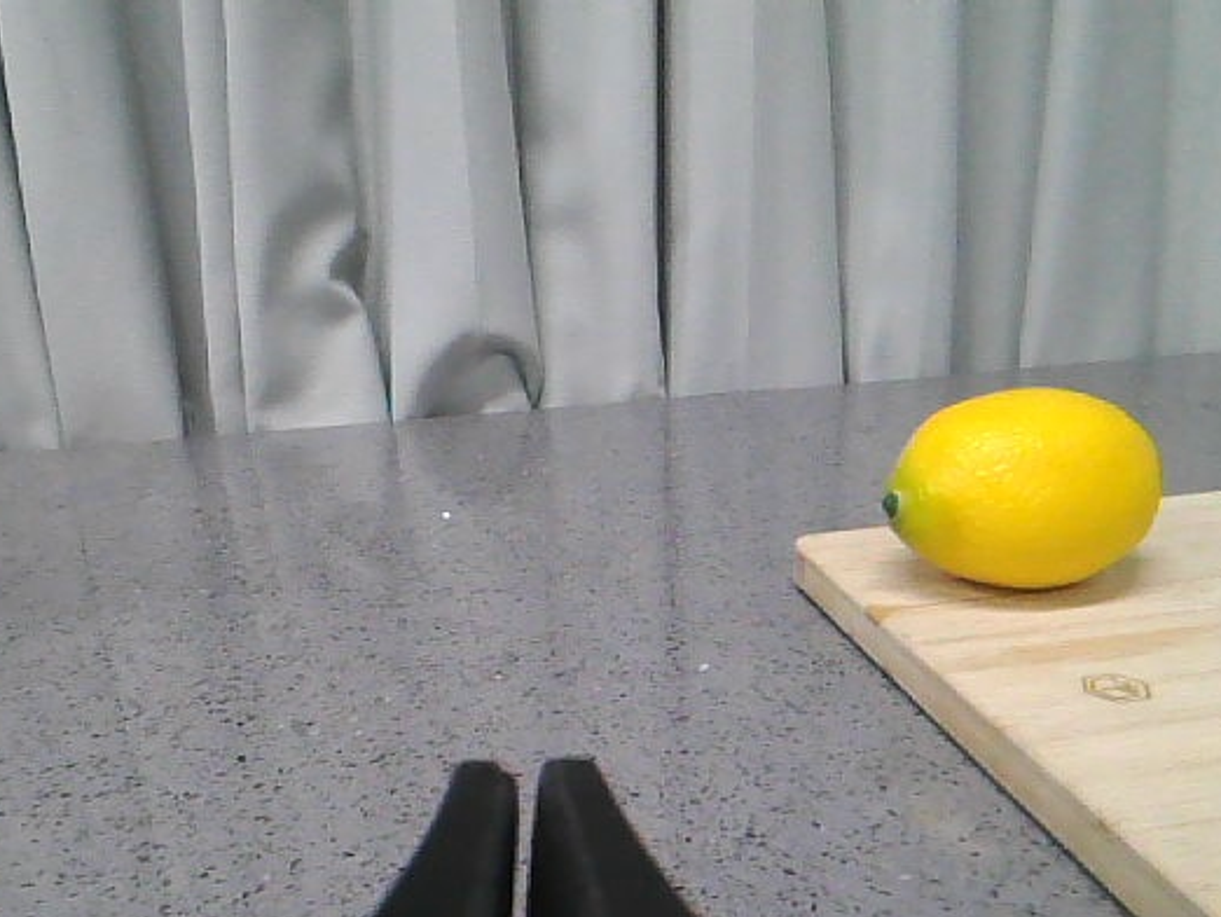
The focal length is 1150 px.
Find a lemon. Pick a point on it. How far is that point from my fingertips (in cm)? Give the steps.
Where the fingertips would meet: pixel (523, 842), depth ≈ 11.6 cm
Lemon: pixel (1023, 490), depth ≈ 34.2 cm
Forward = object depth − fingertip depth = 34.2 − 11.6 = 22.6 cm
Right of the fingertips ≈ 14.6 cm
Down from the fingertips ≈ -4.0 cm
Total distance = √(forward² + right² + down²) = √(22.6² + 14.6² + (-4.0)²) = 27.2 cm
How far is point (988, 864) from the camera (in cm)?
27.0
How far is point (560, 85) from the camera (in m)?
0.713
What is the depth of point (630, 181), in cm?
72.1
